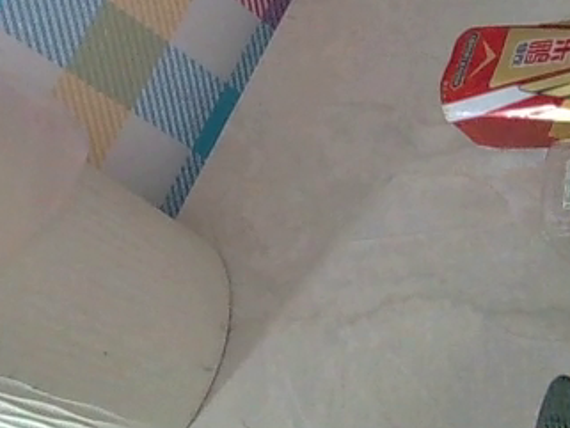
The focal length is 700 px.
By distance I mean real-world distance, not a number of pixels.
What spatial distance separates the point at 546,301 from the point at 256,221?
10.73 inches

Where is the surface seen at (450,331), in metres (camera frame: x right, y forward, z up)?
(0.094, 0.433, -0.067)

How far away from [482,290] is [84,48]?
465 mm

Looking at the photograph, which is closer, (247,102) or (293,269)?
(293,269)

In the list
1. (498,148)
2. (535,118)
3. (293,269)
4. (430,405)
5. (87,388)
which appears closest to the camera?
(535,118)

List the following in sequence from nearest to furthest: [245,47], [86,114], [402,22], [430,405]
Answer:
[430,405] < [402,22] < [86,114] < [245,47]

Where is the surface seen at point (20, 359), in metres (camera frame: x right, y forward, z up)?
(-0.178, 0.458, -0.099)

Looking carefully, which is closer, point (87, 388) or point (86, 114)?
point (87, 388)

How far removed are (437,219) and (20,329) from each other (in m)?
0.284

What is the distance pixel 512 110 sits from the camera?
1.311 feet

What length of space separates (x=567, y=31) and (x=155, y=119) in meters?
0.472

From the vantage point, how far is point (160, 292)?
0.532 m

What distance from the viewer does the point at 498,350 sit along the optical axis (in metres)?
0.407

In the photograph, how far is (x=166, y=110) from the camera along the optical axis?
759 mm

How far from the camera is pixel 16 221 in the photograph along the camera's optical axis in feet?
1.440

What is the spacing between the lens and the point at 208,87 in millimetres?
785

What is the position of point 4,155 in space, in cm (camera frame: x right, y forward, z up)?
(-18.5, 43.8, 3.8)

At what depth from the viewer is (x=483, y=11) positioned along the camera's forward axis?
52.9cm

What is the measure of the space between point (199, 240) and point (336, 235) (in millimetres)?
134

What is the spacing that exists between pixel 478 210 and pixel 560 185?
0.103 metres

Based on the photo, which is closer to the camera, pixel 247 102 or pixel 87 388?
pixel 87 388

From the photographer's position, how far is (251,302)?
0.571 metres

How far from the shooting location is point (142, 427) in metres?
0.541
